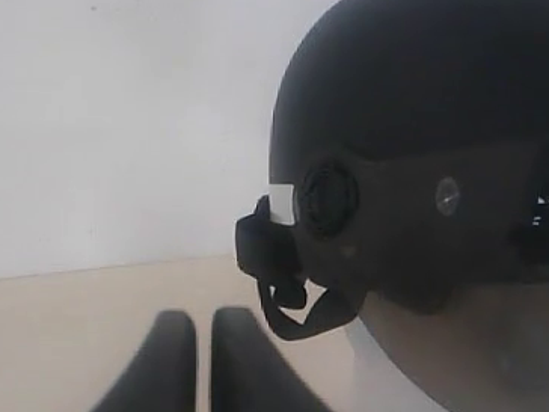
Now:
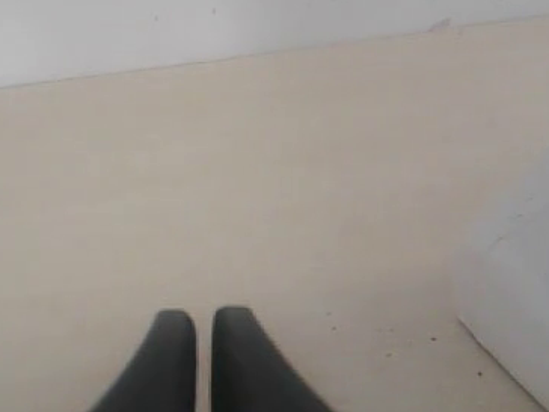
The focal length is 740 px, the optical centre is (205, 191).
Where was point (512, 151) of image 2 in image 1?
[325, 387]
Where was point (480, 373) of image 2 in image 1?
out of view
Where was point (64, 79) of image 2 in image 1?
out of view
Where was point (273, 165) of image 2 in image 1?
hidden
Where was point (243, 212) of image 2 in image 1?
out of view
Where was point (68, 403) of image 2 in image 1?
out of view
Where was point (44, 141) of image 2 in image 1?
out of view
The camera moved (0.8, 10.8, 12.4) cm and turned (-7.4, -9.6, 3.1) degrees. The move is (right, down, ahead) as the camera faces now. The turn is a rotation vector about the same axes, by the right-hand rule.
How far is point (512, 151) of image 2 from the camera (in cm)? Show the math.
In image 1: (325, 387)
Lens distortion: small
Without the rotation = (325, 387) rotated by (7.4, 9.6, -3.1) degrees = (461, 283)
Shift in y = 283 - 151 = 132 px
Pixels from centre = 283 - 191 = 92 px
Depth = (focal length * move down - pixels from centre * move ahead) / shift = (740 * 10.8 - 92 * 12.4) / 132 = (7992 - 1140.8) / 132 = 6851.2 / 132 = 51.9 cm
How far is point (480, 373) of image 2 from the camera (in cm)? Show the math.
In image 1: out of view, so can't triangulate
Depth by eye ~ 35.1 cm
